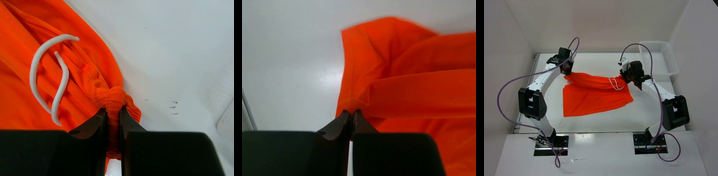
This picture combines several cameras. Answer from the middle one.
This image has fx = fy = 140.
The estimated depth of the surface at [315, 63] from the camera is 326 millimetres.
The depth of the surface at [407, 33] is 281 millimetres.
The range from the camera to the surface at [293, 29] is 319 millimetres.
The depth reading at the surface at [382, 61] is 288 millimetres.
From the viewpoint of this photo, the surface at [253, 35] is 335 millimetres away.
